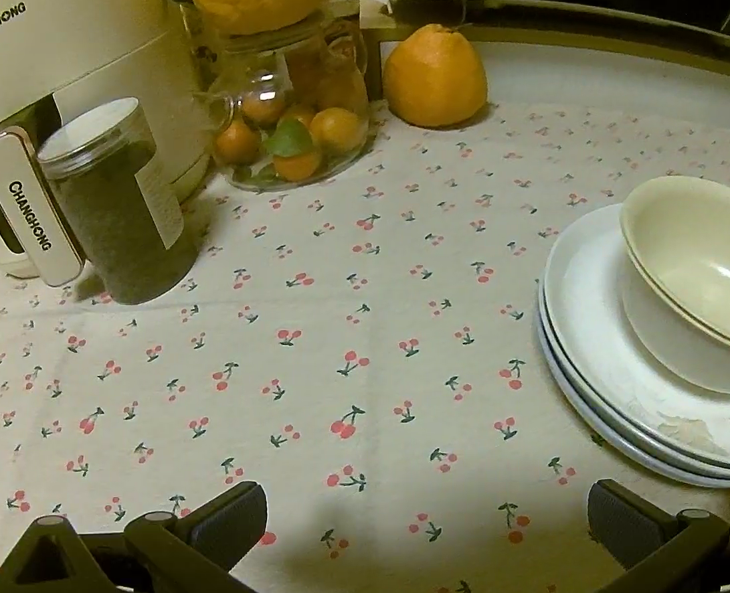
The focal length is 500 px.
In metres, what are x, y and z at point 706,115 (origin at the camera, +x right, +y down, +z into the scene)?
(0.399, -0.239, 0.471)

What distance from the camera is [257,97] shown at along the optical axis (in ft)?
1.17

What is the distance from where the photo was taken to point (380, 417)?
23.0 centimetres

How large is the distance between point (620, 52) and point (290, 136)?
37.3cm

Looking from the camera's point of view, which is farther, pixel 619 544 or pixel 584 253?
pixel 584 253

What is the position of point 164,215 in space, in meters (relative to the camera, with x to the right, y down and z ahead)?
(-0.128, -0.054, 0.299)

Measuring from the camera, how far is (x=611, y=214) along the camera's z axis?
0.26 m

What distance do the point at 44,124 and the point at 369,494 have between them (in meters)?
0.31

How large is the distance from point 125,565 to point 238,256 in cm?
26.7

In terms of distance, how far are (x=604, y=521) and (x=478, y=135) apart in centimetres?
38.6

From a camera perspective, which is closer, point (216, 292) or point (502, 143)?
point (216, 292)

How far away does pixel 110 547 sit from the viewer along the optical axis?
81mm

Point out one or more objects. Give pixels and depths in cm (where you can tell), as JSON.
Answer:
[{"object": "dark-filled jar", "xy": [117, 201], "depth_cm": 26.7}, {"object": "white appliance", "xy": [35, 69]}]

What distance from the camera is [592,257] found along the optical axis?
0.25m

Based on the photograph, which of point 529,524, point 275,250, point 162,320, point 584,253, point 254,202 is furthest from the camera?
point 254,202

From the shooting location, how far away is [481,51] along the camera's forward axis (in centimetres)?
47.7

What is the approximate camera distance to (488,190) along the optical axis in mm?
363

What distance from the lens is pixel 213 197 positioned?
394mm
